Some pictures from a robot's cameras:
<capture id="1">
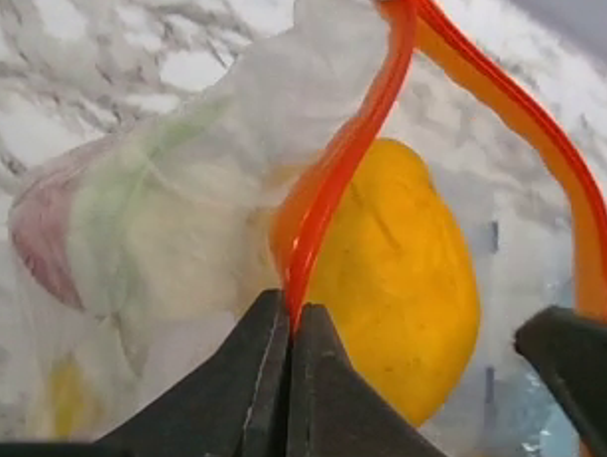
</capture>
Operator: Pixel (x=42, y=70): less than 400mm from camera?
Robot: no
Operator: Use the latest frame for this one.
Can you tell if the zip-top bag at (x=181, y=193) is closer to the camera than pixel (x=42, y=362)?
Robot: yes
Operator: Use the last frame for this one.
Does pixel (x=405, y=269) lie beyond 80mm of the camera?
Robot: yes
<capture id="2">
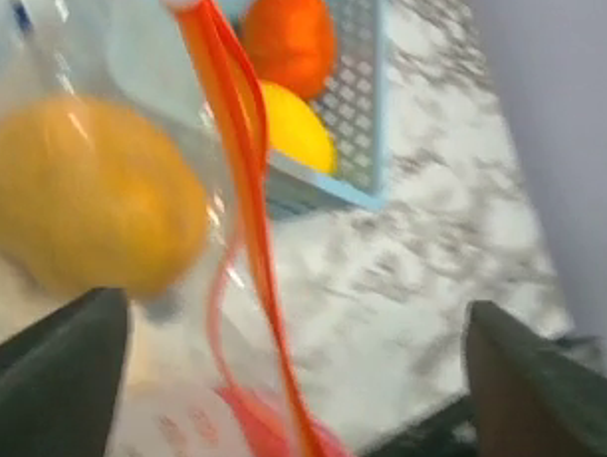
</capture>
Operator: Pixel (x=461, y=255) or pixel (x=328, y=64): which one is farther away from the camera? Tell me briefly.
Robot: Pixel (x=461, y=255) lies farther out.
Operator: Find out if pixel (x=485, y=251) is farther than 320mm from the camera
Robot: yes
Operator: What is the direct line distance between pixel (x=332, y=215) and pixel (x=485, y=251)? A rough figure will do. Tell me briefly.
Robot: Just about 216mm.
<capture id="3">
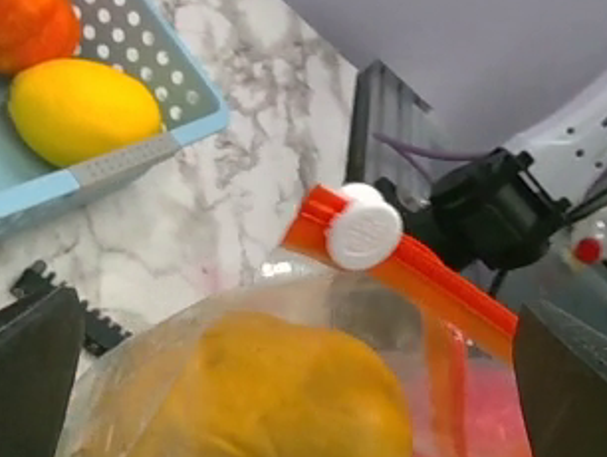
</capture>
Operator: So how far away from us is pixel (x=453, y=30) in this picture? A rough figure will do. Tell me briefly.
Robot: It's roughly 856mm from the lens.
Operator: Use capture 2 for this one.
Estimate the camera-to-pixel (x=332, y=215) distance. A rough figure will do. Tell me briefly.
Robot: Somewhere near 599mm.
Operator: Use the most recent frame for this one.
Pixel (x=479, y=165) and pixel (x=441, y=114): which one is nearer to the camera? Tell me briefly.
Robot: The nearer one is pixel (x=479, y=165).
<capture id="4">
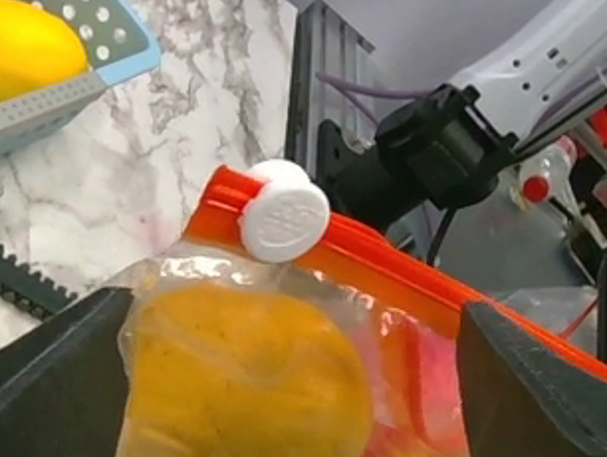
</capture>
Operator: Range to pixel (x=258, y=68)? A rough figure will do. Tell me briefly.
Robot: It's roughly 697mm from the lens.
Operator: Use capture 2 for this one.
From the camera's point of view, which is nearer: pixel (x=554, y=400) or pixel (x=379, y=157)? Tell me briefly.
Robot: Pixel (x=554, y=400) is closer.
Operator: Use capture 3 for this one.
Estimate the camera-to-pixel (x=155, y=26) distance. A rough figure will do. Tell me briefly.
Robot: 465mm or so.
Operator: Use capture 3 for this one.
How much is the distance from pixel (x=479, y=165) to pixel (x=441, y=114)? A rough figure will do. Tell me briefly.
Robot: About 341mm, straight-line.
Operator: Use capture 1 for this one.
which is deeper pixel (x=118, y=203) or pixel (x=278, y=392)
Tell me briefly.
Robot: It would be pixel (x=118, y=203).
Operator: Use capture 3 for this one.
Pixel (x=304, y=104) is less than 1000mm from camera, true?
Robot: yes
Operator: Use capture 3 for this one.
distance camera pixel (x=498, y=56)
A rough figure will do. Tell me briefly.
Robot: I'd say 869mm.
